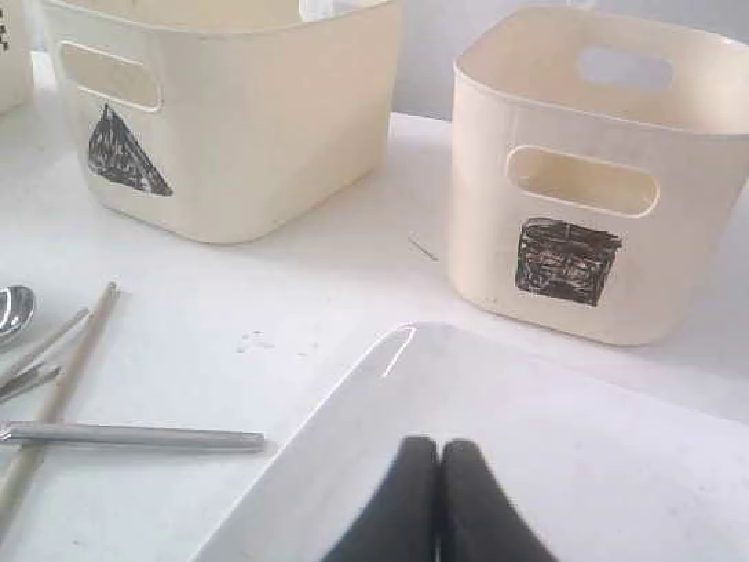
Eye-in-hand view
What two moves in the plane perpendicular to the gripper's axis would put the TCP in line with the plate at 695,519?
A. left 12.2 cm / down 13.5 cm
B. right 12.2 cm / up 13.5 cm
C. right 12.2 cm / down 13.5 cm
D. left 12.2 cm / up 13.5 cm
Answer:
C
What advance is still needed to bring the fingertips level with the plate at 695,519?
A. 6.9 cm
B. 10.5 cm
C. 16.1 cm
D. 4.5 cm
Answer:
C
